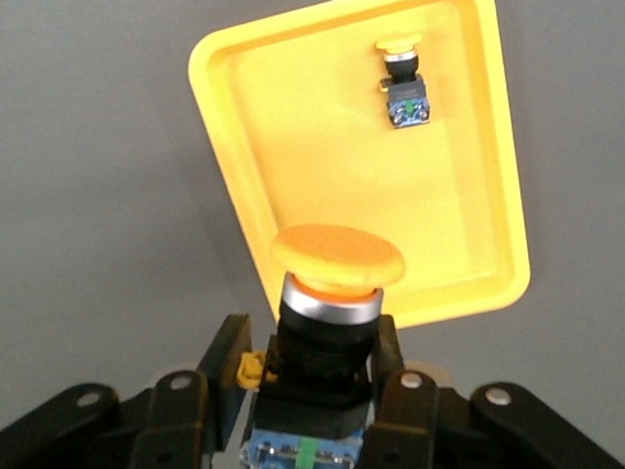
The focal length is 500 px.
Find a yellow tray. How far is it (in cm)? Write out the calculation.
Position in the image: (309, 151)
Edges: (232, 200), (510, 130)
Size in pixels = sqrt((510 - 232)^2 + (200 - 130)^2) = 287 px
Physical size: about 26.4 cm
Distance = focal length * physical size / size in pixels = 500 * 26.4 / 287 = 46.0 cm
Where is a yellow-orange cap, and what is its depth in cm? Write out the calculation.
Position in the image: (341, 261)
Edges: (272, 242), (401, 277)
Size in pixels = sqrt((401 - 272)^2 + (277 - 242)^2) = 134 px
Physical size: about 3.8 cm
Distance = focal length * physical size / size in pixels = 500 * 3.8 / 134 = 14.2 cm
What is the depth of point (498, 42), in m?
0.414
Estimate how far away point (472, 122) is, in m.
0.465
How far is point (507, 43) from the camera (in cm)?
44.0
